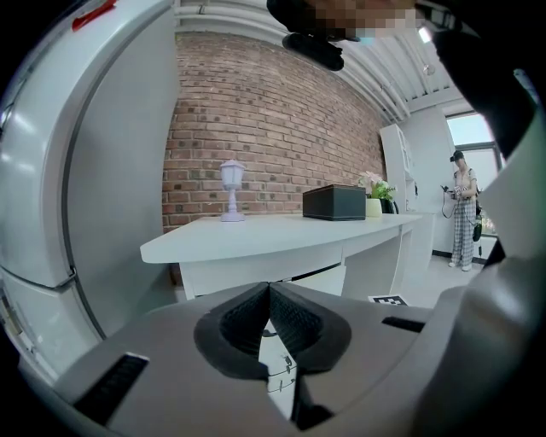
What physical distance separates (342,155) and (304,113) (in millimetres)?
504

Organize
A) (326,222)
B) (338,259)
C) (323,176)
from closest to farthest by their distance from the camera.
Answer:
(338,259)
(326,222)
(323,176)

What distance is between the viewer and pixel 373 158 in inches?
51.13

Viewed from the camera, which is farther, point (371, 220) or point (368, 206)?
point (368, 206)

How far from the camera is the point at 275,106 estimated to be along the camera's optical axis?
765 millimetres

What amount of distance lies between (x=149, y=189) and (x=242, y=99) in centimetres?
79.1

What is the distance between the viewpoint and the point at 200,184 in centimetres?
63.6

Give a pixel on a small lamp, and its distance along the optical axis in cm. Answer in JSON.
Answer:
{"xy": [233, 187], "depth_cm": 37.0}

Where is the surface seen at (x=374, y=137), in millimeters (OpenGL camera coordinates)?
(1465, 1113, -1344)

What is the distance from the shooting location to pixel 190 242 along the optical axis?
0.132 metres

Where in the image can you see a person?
[463,218]

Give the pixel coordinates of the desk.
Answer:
[256, 235]

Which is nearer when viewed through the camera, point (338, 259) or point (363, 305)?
point (363, 305)

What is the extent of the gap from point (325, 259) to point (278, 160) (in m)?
0.717

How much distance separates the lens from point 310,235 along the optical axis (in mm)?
171

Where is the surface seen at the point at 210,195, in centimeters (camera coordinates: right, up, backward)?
(-32.0, 12.1, -65.8)

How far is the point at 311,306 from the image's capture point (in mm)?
63

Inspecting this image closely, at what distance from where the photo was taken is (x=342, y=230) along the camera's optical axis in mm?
198

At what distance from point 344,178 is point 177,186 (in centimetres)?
126.3

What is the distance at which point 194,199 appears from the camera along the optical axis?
62.7 cm

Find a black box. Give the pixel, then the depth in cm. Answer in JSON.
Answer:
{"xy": [334, 201], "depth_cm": 31.4}
